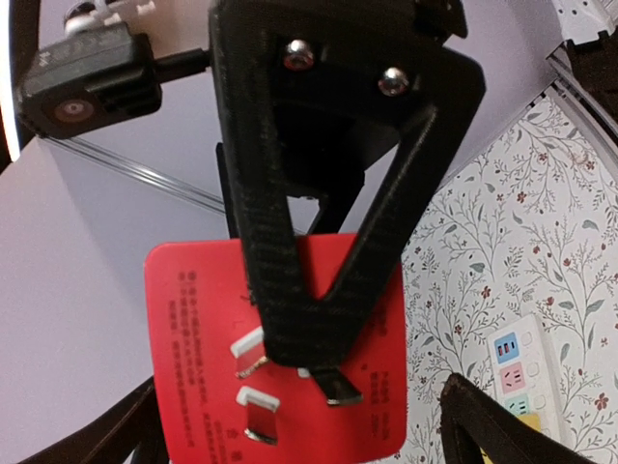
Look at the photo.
Of the point at <500, 45> and the point at <388, 162>, the lower depth value goes to the point at <500, 45>.
Of the point at <365, 145> and the point at <478, 26>, the one with the larger depth is the point at <478, 26>.
The segment joining the point at <388, 162> and the point at <478, 26> has a length of 34.4 centimeters.
The point at <290, 339> is at a depth of 6.4 centimeters.
Measured point to point, the point at <290, 339> and the point at <203, 172> are 77.1 centimeters apart.
Ranking the point at <514, 72> and the point at <203, 172> by depth, the farther comes out as the point at <203, 172>.
